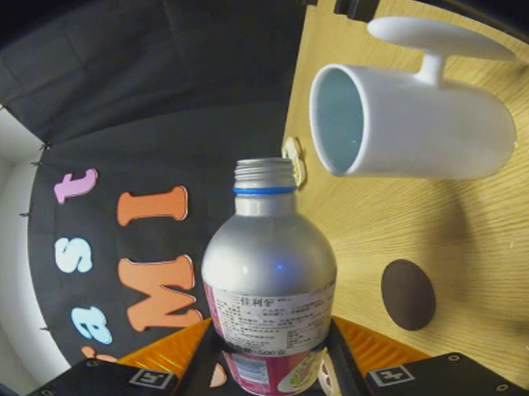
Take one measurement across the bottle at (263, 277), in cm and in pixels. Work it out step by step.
Physical size: about 5.7 cm
Edges: (202, 277), (335, 277)
Apparent size = 335 - 202 = 133 px
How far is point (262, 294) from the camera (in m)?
0.096
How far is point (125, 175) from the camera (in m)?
0.738
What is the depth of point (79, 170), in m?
0.728
